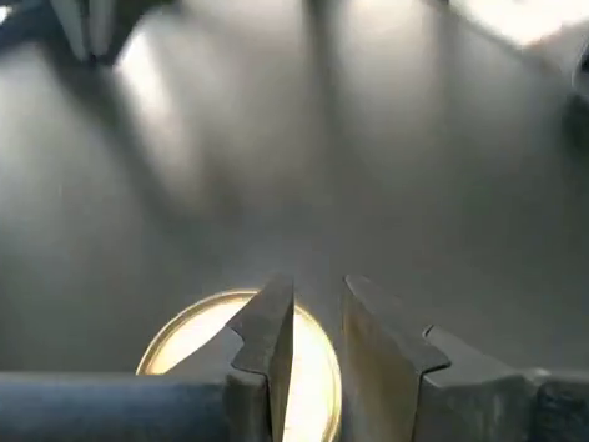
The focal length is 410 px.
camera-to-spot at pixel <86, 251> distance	25.2 centimeters
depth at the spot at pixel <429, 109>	28.7 centimeters
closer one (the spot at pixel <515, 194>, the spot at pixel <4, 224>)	The spot at pixel <515, 194>
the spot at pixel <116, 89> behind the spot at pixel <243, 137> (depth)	6.4 centimeters
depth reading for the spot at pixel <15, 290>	24.2 centimeters
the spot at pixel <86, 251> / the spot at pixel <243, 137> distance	13.2 centimeters
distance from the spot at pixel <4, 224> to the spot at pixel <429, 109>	31.1 centimeters
